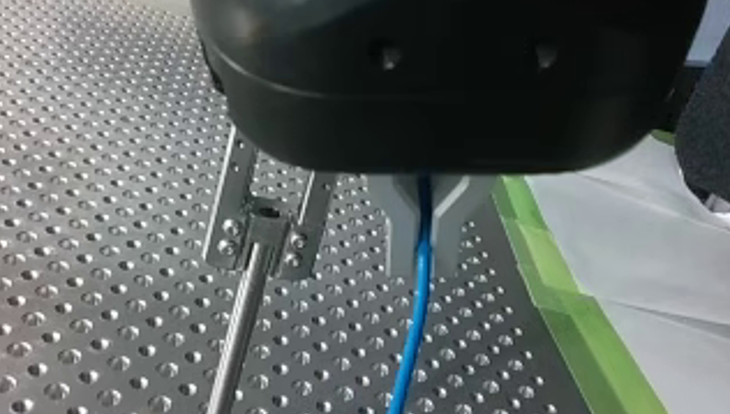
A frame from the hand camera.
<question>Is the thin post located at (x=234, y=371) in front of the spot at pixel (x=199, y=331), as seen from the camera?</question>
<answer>yes</answer>
